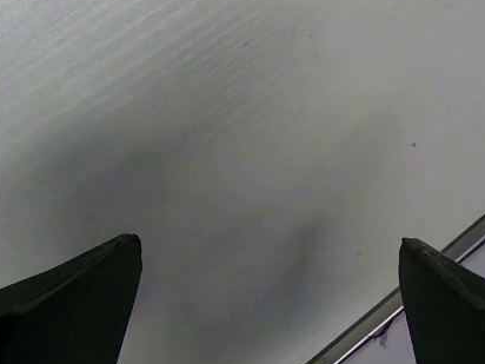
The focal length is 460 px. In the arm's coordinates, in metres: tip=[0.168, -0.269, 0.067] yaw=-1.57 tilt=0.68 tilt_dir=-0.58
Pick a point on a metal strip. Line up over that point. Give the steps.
Metal strip: pixel (482, 225)
Spot straight below the gripper: (222, 196)
Gap right in the picture ~ 0.149 m
Gap up in the picture ~ -0.037 m
Picture right, in the arm's axes = (cos(yaw), sin(yaw)) = (cos(-1.57), sin(-1.57)) = (0.001, -1.000)
Picture up, in the arm's axes = (-sin(yaw), cos(yaw)) = (1.000, 0.001)
Move = gap right * picture right + gap up * picture up = 0.149 * (0.001, -1.000) + (-0.037) * (1.000, 0.001) = (-0.037, -0.149) m
Goal = tip + move = (0.168, -0.269) + (-0.037, -0.149) = (0.131, -0.418) m
Length of the move = sqrt((-0.037)**2 + (-0.149)**2) = 0.154 m
Lined up already (within 0.02 m)? 0.154 >= 0.02, so no
